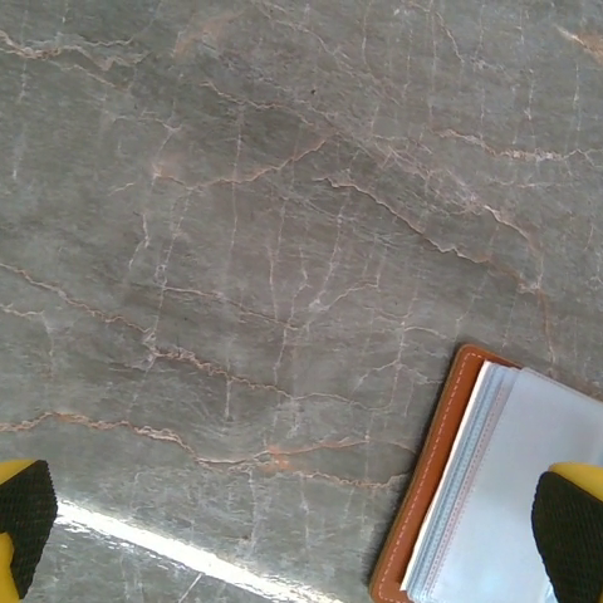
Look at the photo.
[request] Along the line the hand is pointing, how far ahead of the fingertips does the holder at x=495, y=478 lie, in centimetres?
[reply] 7.2 cm
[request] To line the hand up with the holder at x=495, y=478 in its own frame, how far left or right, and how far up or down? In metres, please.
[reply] Right: 0.077 m, then down: 0.071 m
